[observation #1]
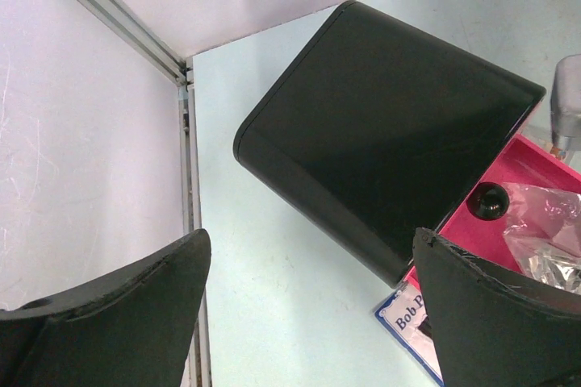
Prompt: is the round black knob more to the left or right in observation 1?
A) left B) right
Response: B

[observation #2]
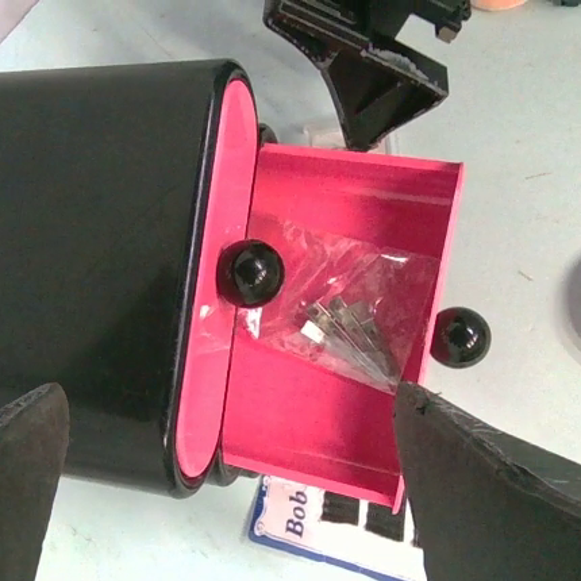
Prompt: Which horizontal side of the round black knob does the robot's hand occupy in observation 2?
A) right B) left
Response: B

